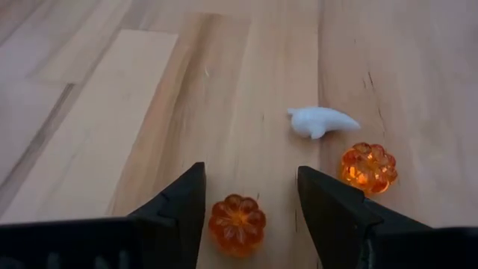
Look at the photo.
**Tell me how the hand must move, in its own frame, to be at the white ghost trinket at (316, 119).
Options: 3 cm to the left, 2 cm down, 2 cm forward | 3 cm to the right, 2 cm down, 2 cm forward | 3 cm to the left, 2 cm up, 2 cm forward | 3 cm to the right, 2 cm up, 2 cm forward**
3 cm to the right, 2 cm up, 2 cm forward

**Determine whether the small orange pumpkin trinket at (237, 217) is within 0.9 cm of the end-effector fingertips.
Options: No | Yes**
No

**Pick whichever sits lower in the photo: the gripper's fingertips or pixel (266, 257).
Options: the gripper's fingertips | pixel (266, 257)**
pixel (266, 257)

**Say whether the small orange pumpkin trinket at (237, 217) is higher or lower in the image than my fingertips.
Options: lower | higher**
lower

